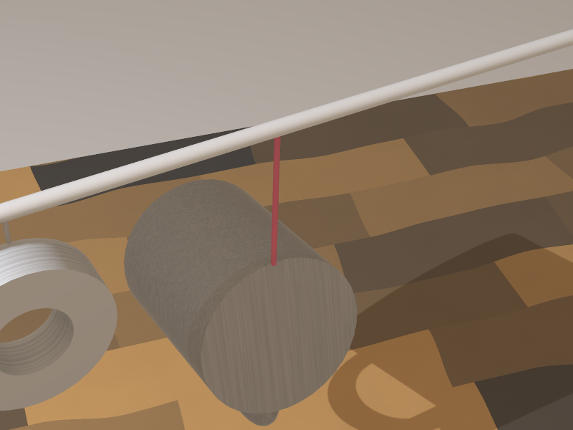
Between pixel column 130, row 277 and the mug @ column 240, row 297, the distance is 9.0 centimetres.
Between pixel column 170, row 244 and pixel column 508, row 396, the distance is 23.9 centimetres.
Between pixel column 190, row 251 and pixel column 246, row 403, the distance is 7.2 centimetres.
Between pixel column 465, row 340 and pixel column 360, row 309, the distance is 6.6 centimetres.
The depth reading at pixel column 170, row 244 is 54.0 centimetres.
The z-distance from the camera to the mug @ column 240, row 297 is 49.8 centimetres.
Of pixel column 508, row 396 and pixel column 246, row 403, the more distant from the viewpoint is pixel column 508, row 396.
